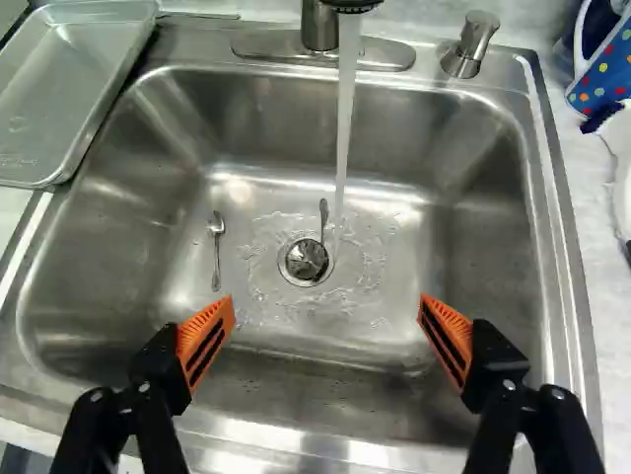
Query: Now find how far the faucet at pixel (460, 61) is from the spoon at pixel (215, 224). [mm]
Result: 481 millimeters
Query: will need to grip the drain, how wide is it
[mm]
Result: 102 millimeters
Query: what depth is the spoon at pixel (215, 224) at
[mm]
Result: 475 millimeters
